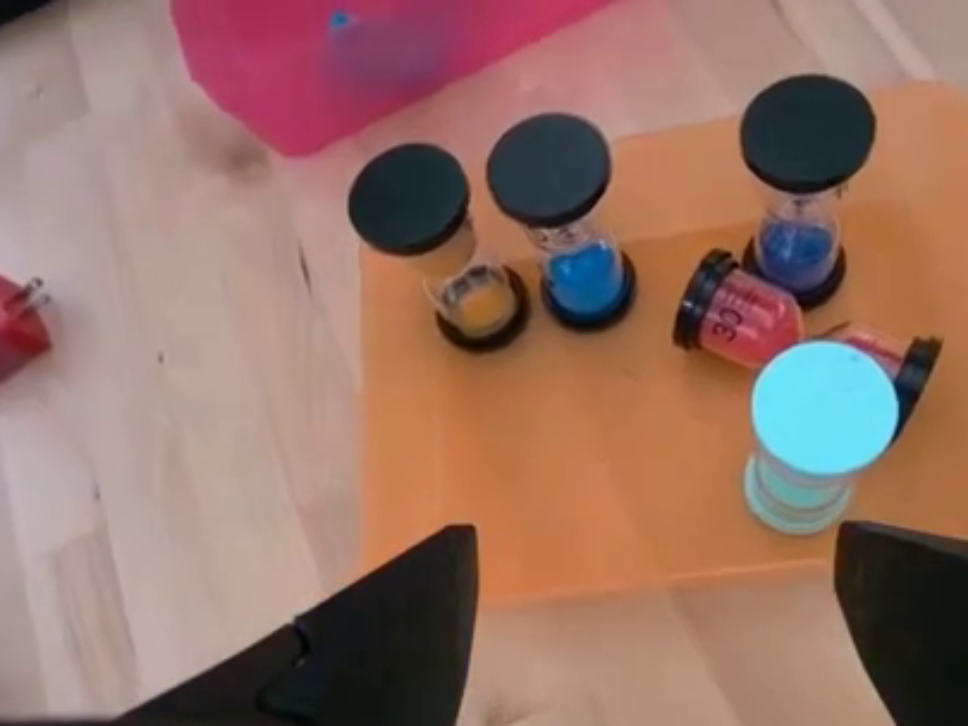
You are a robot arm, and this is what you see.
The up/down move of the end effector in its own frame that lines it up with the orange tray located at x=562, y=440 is 0.076 m down.
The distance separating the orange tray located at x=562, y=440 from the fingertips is 0.248 m.
